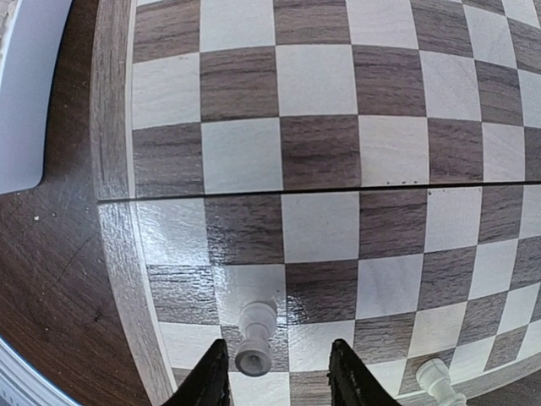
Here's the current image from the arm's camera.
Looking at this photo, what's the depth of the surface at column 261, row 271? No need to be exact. About 5 inches from the camera.
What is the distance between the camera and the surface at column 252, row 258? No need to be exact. I'd say 5 inches.
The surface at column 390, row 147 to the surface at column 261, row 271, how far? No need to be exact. Around 3 inches, point to point.
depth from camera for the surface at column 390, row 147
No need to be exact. 4 inches from the camera.
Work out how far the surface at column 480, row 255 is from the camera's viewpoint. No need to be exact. Close to 4 inches.
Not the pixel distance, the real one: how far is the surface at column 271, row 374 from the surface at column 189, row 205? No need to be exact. I'd say 4 inches.
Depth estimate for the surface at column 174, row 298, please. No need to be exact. 5 inches, roughly.
